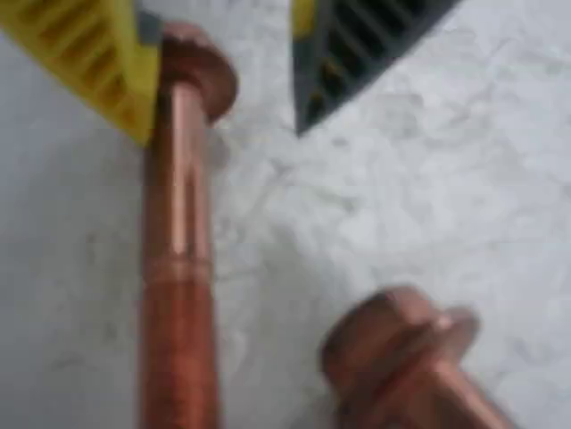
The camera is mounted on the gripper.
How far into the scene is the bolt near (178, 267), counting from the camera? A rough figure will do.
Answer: 4 in.
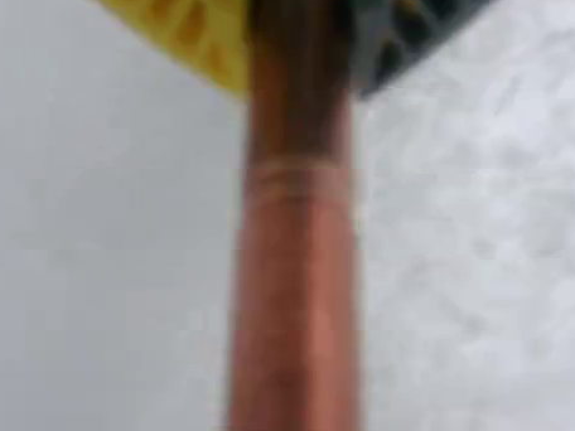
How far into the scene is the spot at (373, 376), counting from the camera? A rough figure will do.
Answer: 9 in.
